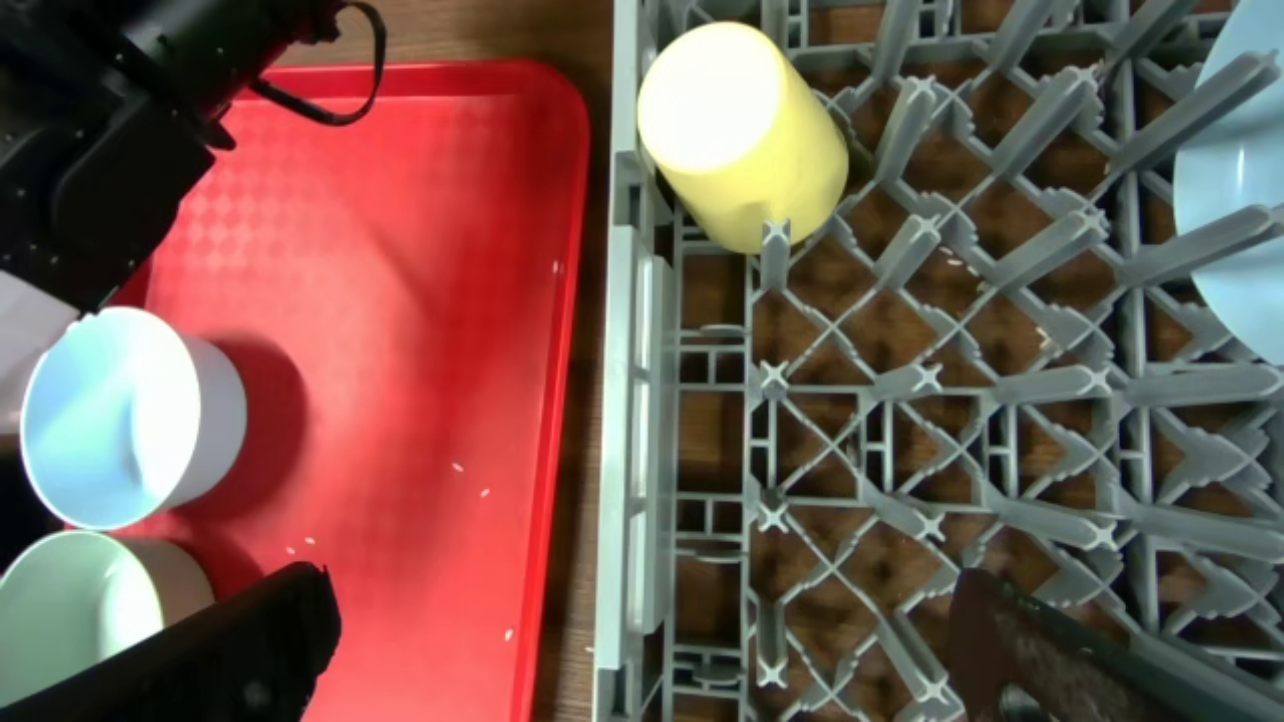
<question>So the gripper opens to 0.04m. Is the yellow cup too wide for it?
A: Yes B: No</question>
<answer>A</answer>
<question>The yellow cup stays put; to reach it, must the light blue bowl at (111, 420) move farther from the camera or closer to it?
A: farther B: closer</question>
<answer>B</answer>
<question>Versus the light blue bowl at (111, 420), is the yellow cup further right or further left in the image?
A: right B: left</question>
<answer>A</answer>
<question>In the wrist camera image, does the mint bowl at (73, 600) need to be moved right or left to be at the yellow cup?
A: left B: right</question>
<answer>B</answer>
